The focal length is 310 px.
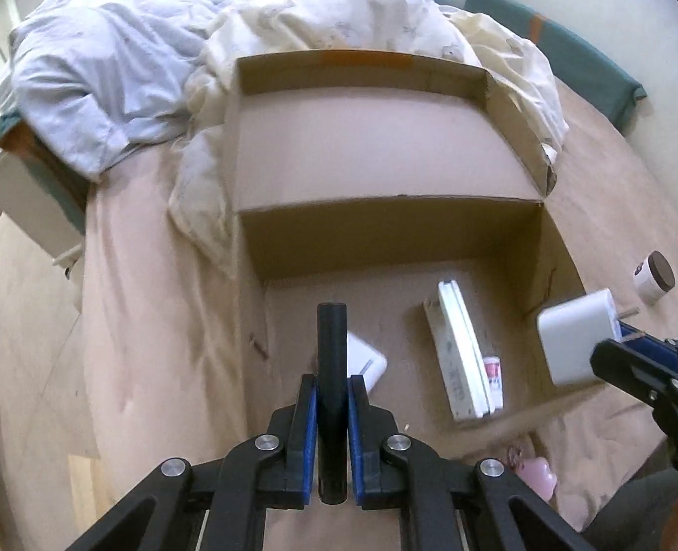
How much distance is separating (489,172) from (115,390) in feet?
1.376

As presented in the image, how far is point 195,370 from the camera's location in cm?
24.8

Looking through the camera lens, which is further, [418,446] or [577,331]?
[577,331]

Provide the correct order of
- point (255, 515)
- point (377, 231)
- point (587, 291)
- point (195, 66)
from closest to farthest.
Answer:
point (255, 515)
point (377, 231)
point (587, 291)
point (195, 66)

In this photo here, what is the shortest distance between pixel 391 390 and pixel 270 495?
0.679 feet

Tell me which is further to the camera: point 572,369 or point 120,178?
point 120,178

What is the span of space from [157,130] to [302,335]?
413mm

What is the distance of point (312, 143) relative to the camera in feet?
0.793

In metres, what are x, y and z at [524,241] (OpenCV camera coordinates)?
(0.196, -0.040, 0.280)

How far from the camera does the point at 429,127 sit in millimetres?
267

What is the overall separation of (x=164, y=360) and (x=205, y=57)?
39.9 centimetres

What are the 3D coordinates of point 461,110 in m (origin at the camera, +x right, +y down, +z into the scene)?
(0.140, -0.192, 0.295)

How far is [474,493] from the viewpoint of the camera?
58 millimetres

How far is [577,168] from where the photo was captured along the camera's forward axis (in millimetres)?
433

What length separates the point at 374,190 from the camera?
0.728 ft

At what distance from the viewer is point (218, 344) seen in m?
0.261

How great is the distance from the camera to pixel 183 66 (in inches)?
15.31

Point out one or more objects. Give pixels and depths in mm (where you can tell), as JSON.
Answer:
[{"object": "red label", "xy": [492, 369], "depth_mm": 239}, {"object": "open cardboard box", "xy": [385, 233], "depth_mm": 258}, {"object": "white earbud case", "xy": [367, 366], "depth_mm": 242}, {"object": "long white box", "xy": [459, 356], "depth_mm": 227}, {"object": "small brown-lidded jar", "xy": [655, 277]}, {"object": "black cylinder", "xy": [332, 347], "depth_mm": 106}]
